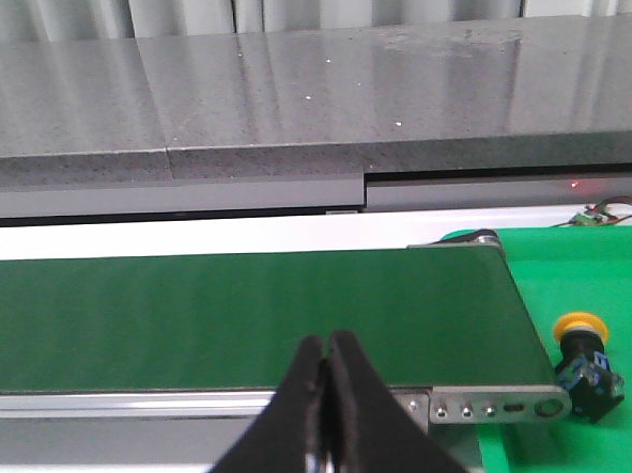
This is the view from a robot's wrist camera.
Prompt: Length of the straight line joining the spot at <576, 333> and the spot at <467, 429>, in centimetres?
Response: 10.9 cm

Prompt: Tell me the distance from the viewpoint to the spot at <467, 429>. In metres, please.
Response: 0.370 m

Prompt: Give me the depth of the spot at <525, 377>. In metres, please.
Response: 0.315 m

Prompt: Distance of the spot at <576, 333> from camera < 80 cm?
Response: yes

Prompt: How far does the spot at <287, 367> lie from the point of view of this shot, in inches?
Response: 13.3 in

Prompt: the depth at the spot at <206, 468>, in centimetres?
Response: 36.2 cm

